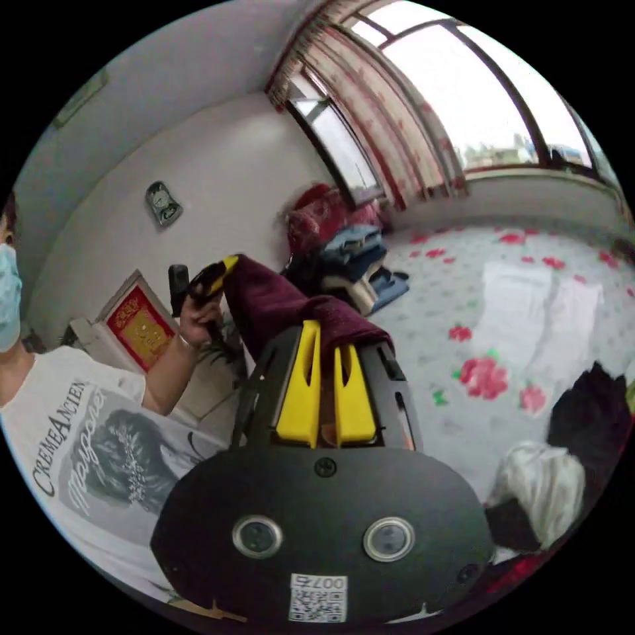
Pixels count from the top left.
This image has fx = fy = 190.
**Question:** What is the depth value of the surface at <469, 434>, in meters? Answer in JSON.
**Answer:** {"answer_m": 0.4}

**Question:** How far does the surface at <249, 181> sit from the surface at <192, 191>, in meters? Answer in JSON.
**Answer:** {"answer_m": 0.7}

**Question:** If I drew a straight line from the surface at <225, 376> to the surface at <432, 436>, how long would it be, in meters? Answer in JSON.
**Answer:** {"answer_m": 2.2}

